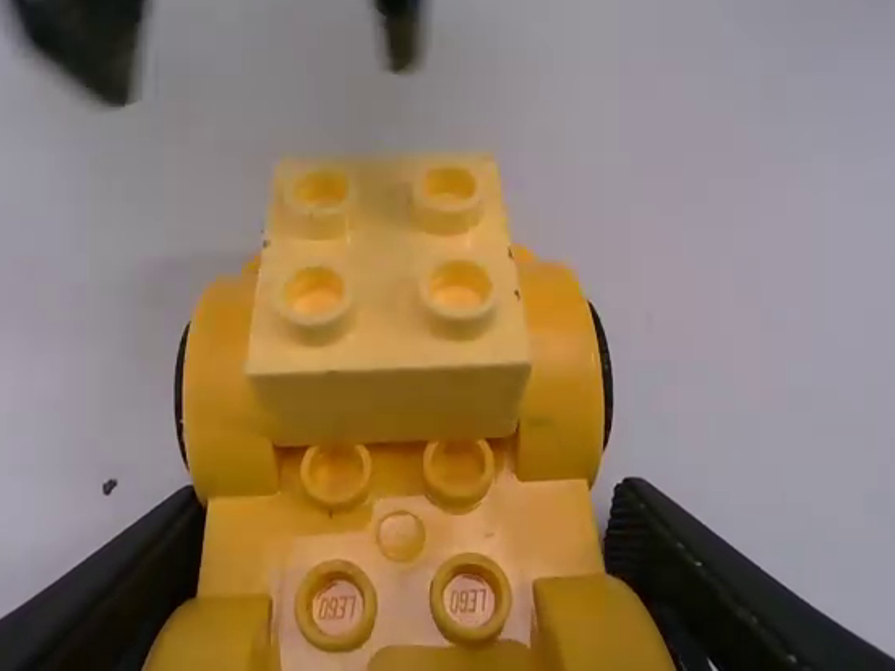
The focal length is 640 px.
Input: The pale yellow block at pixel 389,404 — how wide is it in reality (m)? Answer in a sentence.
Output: That'd be about 0.032 m.
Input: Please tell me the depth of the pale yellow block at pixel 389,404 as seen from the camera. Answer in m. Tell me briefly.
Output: Roughly 0.076 m from the viewpoint.
